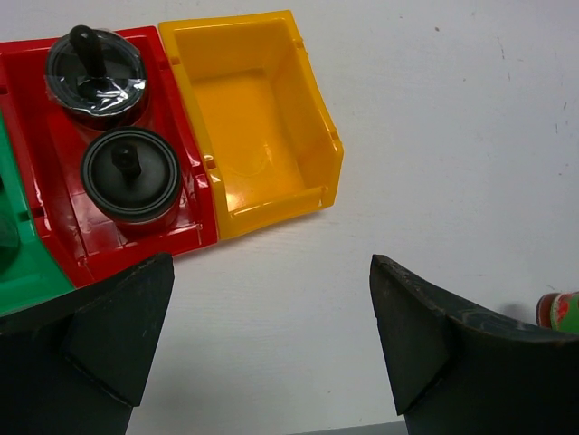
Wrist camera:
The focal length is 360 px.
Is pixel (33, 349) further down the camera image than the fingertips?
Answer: yes
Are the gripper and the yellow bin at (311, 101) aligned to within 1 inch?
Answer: no
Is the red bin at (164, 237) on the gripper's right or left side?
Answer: left
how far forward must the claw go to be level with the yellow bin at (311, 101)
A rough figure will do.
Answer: 20 centimeters
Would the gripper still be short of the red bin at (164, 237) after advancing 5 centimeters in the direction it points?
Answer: yes
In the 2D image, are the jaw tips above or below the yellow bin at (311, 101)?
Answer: below
